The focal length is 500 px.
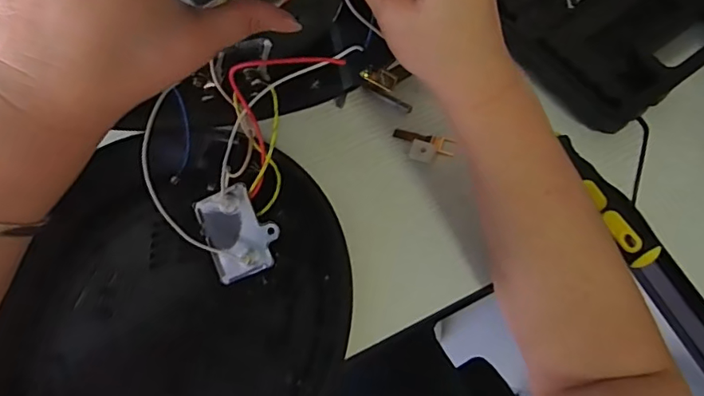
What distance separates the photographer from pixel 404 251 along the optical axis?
364 millimetres

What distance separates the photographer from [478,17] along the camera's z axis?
0.219 metres

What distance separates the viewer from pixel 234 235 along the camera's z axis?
0.360 m

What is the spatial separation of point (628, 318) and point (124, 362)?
324mm

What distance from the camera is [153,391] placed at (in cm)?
35.4

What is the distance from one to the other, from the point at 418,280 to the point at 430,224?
0.041 meters

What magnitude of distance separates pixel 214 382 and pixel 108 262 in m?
0.124

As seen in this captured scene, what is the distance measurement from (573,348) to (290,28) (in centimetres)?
23.4

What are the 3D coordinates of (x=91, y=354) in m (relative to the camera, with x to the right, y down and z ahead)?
(-0.174, 0.104, 0.369)

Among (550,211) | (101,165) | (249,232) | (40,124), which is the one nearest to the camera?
(40,124)

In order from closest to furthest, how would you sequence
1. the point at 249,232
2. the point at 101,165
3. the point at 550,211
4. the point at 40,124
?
the point at 40,124
the point at 550,211
the point at 249,232
the point at 101,165

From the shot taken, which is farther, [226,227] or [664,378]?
[226,227]

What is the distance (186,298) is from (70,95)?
0.181 meters

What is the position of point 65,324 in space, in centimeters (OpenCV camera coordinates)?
(-19.6, 8.6, 37.9)

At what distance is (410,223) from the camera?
0.366 m

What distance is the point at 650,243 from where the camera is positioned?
300mm

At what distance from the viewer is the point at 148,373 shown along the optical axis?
358 mm

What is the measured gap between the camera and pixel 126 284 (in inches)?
15.04

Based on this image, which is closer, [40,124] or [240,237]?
[40,124]

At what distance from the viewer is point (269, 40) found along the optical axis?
361 millimetres

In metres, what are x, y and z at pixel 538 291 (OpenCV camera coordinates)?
(0.106, 0.053, 0.276)

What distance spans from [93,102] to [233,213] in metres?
0.139

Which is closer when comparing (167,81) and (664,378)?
(167,81)
